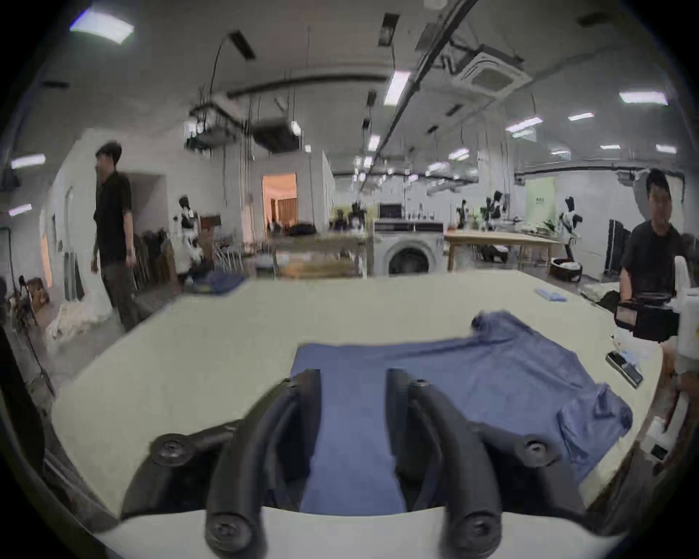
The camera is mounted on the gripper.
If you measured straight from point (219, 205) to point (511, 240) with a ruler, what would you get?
roughly 673.0cm
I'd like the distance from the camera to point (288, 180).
roughly 587.4cm
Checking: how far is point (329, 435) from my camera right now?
roughly 25.1cm
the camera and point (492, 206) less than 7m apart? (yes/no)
yes
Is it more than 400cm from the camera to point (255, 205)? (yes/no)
yes
